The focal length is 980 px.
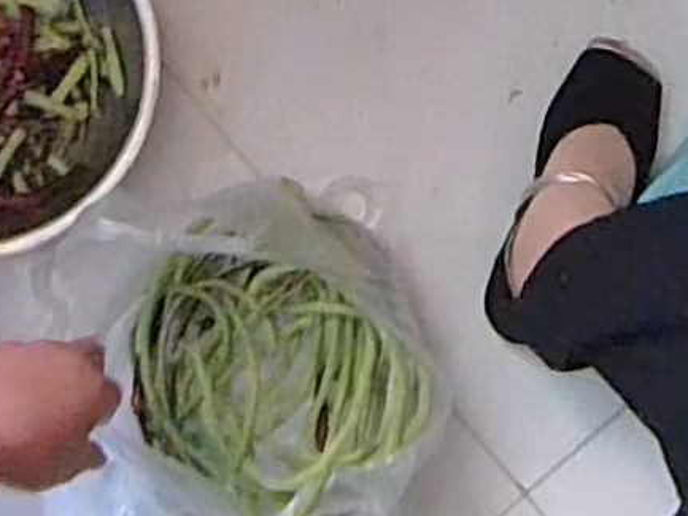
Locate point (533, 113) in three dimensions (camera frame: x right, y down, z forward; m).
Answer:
(0.155, -0.119, 0.810)

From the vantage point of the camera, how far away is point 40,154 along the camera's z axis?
769 millimetres

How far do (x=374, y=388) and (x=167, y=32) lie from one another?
1.076 ft

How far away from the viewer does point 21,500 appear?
2.805 ft

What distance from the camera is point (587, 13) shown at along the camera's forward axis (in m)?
0.813

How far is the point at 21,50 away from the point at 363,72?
0.893 ft

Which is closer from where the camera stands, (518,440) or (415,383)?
(415,383)

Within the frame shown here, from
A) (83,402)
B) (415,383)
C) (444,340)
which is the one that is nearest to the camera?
(83,402)

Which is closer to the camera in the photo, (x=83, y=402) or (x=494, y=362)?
(x=83, y=402)

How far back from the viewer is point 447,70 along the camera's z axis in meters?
0.805

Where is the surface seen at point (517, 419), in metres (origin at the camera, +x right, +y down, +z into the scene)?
(0.145, 0.136, 0.844)

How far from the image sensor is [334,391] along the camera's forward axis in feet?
2.500

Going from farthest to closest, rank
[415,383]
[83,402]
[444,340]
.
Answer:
[444,340], [415,383], [83,402]

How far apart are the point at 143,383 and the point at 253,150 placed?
20.8cm

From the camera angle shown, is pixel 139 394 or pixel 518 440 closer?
pixel 139 394

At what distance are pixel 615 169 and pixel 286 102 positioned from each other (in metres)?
0.264

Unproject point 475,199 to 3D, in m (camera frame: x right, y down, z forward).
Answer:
(0.107, -0.048, 0.805)

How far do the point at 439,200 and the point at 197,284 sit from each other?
0.203 meters

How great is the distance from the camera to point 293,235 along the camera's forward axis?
654 mm

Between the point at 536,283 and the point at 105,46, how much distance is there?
381mm

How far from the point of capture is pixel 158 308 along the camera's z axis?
75.6 cm

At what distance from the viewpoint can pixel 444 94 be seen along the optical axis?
804mm

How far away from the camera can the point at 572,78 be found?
2.612ft
